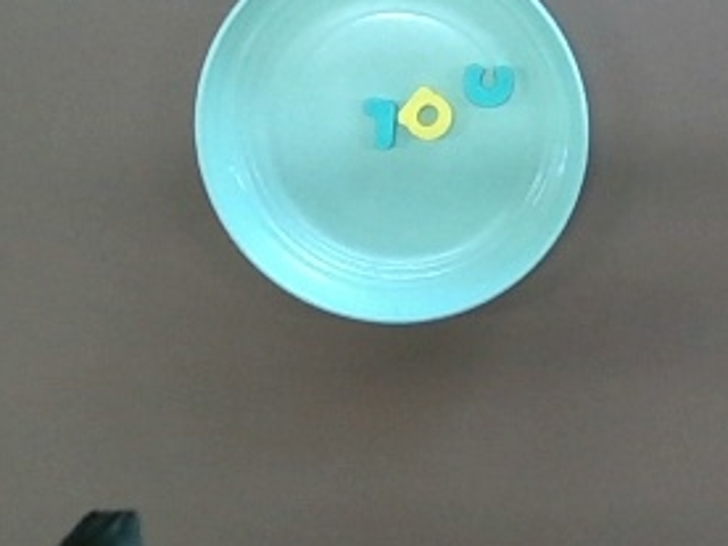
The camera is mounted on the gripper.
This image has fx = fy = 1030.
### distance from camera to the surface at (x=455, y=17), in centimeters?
roughly 50.8 centimeters

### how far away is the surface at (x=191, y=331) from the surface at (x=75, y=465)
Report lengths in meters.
roughly 0.106 meters

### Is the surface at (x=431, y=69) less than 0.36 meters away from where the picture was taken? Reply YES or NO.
NO

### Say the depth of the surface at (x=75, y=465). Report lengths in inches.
roughly 24.4 inches

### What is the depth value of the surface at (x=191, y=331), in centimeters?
roughly 58.5 centimeters

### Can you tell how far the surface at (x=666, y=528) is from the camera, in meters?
roughly 0.575 meters

